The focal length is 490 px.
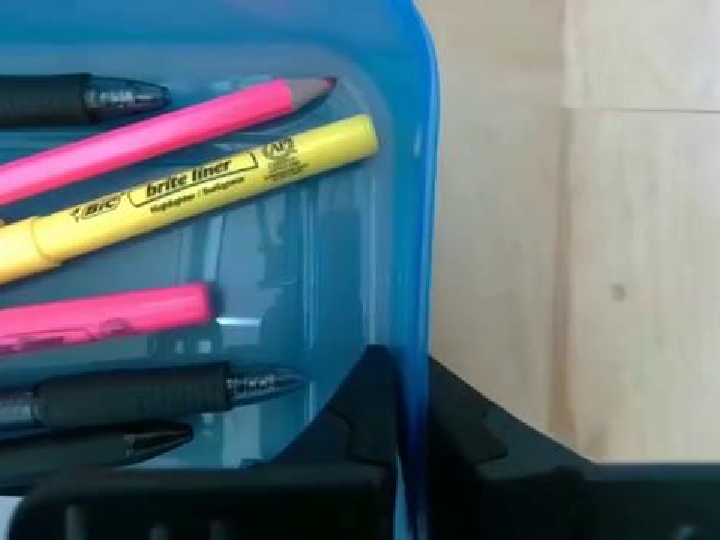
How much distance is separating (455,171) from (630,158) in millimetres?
36

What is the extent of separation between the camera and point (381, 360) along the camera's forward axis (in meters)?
0.095

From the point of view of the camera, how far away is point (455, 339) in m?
0.099

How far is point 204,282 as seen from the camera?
0.339 ft

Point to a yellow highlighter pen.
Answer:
(116,218)

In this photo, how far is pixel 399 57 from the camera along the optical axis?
0.329ft

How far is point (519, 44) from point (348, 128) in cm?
4.2

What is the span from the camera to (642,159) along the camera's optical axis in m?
0.099

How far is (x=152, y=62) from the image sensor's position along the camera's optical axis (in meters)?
0.105

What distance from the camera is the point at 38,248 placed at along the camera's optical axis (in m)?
0.094

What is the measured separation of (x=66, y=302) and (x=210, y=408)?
0.037m

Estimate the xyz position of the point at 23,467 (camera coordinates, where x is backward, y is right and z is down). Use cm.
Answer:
(-9.5, -6.9, 4.0)

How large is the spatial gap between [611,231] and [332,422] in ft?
0.228

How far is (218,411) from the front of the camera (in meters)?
0.100

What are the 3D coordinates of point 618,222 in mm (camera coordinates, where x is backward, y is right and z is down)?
(-100, 52, -10)
